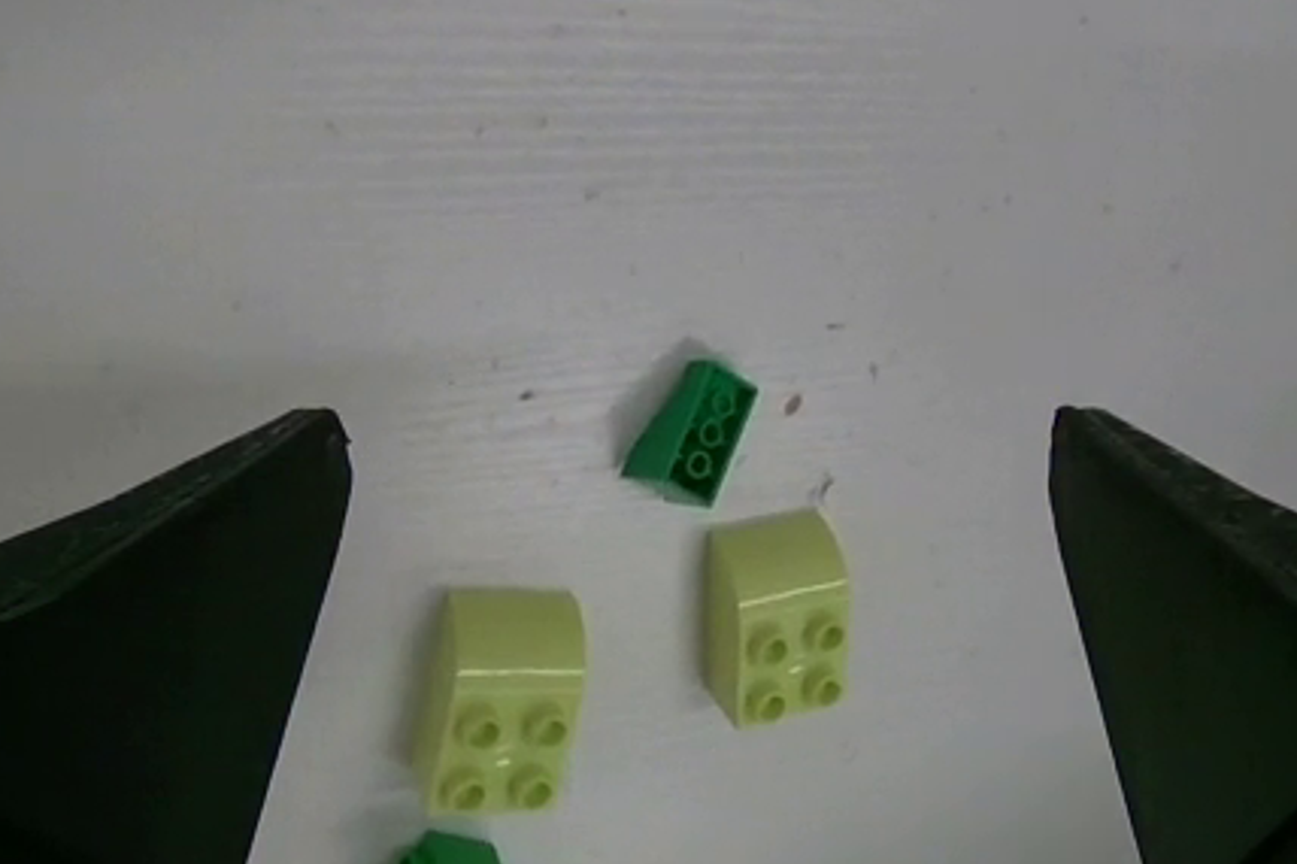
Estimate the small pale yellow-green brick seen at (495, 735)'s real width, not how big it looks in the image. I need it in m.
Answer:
0.036 m
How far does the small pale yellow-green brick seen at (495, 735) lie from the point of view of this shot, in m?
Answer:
0.267 m
